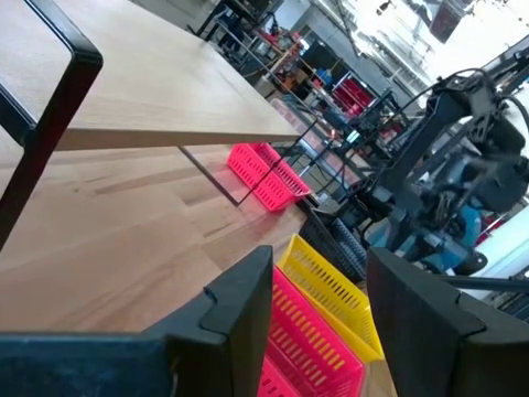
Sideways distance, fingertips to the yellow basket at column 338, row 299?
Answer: 51 millimetres to the right, approximately.
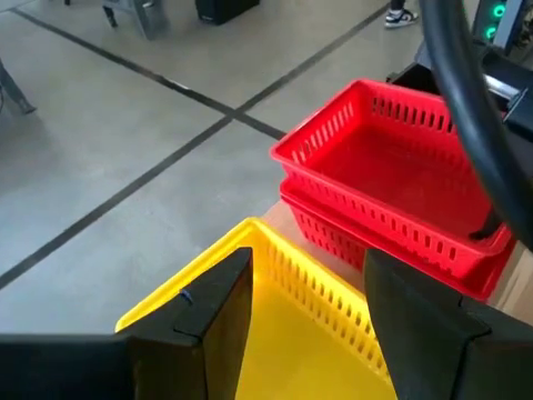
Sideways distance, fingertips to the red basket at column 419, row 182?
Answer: 110 millimetres to the right, approximately.
